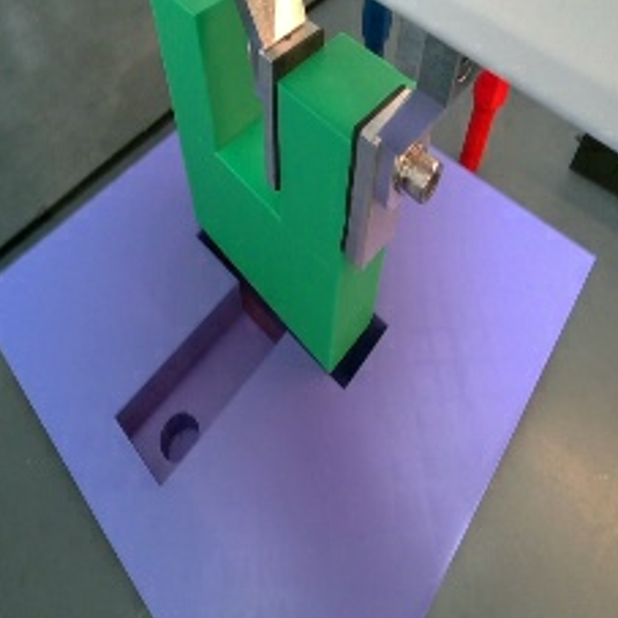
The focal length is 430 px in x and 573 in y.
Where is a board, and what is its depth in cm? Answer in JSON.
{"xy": [436, 426], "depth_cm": 18.1}
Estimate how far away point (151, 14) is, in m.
0.35
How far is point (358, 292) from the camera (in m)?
0.17
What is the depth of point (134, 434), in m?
0.20
